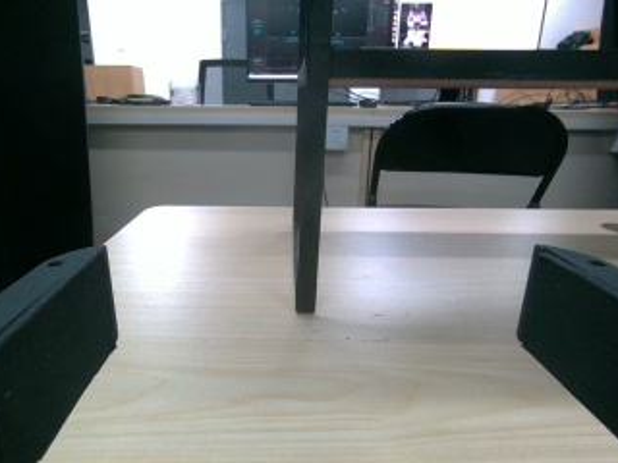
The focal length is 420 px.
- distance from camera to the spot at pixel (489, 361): 228 mm
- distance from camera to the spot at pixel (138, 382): 198 mm
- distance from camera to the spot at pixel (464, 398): 200 mm
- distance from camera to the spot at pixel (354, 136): 1517 mm
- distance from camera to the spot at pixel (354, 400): 196 mm
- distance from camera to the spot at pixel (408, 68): 264 mm
